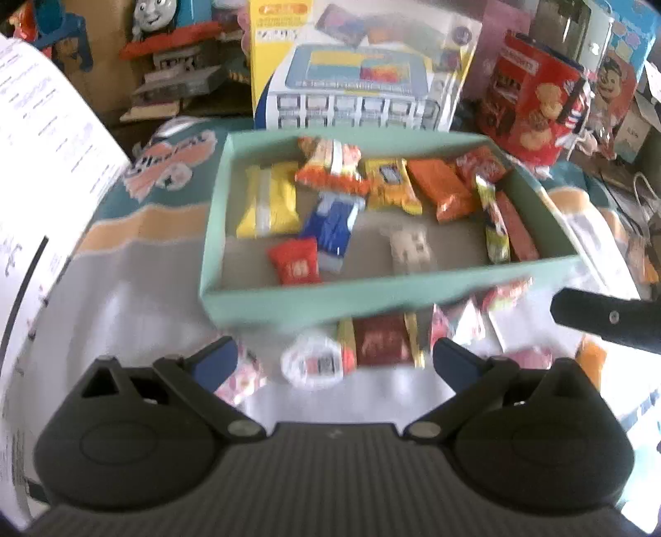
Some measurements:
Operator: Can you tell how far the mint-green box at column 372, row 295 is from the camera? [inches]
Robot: That's 9.5 in.
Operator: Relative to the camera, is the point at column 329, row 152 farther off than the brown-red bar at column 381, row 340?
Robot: yes
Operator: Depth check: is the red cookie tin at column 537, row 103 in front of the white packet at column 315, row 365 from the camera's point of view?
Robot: no
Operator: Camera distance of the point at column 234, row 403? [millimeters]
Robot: That's 209 mm.
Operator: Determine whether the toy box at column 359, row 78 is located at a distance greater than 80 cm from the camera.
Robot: no
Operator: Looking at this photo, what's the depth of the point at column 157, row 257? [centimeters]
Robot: Its depth is about 29.4 cm.
